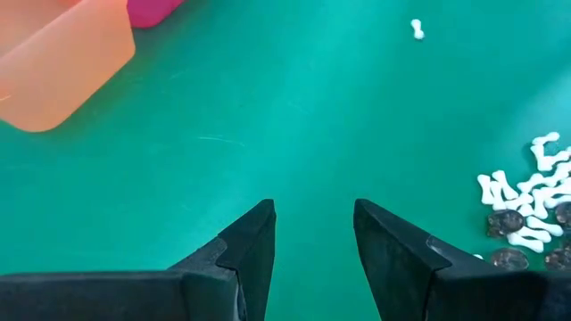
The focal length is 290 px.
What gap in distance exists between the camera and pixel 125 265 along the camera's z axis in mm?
184

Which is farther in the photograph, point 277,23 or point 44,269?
point 277,23

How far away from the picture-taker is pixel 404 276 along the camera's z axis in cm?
7.0

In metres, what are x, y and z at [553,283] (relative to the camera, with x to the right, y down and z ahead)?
(0.032, 0.015, 0.035)

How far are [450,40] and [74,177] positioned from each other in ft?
1.29

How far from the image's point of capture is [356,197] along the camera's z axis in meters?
0.23

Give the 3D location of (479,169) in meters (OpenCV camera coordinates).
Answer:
(0.170, 0.007, 0.254)

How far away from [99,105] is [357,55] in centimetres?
24.3

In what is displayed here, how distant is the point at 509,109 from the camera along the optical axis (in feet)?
0.96

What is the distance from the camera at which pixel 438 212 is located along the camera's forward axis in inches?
9.06

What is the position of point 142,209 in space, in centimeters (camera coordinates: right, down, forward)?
(-10.2, 3.3, 20.1)

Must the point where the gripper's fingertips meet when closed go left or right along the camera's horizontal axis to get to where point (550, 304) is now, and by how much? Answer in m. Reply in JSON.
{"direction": "right", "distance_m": 0.023}

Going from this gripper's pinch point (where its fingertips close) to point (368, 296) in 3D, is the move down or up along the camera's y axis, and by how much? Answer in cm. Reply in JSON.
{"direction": "down", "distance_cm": 7.2}

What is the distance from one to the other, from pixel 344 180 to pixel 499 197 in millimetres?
133

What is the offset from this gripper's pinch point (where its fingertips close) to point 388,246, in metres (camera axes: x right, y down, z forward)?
(0.017, 0.004, -0.032)

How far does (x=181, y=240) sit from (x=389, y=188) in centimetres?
16.2

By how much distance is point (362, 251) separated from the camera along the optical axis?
0.320ft

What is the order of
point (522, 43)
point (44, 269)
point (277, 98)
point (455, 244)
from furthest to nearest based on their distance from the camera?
point (522, 43), point (277, 98), point (455, 244), point (44, 269)

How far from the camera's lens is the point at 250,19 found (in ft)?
0.99

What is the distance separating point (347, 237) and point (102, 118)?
21.2cm

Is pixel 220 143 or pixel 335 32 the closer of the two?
pixel 220 143

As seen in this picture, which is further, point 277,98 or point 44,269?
point 277,98

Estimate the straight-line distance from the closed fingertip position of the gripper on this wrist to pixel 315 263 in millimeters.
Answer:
105

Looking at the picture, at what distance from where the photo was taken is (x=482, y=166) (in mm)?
256

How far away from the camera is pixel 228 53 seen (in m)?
0.28

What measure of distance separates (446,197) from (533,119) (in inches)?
5.88

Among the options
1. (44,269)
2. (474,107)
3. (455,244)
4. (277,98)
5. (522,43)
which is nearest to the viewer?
(44,269)
